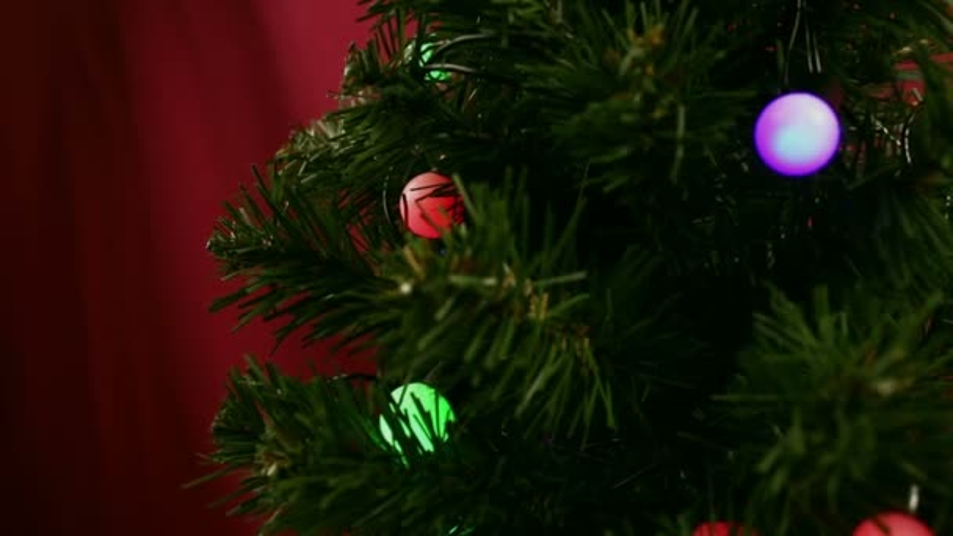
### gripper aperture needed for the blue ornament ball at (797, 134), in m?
0.041 metres

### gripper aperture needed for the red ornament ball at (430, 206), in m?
0.037 metres

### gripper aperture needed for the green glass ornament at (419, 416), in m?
0.041 metres

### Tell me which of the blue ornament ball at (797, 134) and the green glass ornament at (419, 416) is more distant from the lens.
the green glass ornament

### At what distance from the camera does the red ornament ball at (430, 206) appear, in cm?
63.3 centimetres

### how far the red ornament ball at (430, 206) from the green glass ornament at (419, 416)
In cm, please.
12.0 centimetres

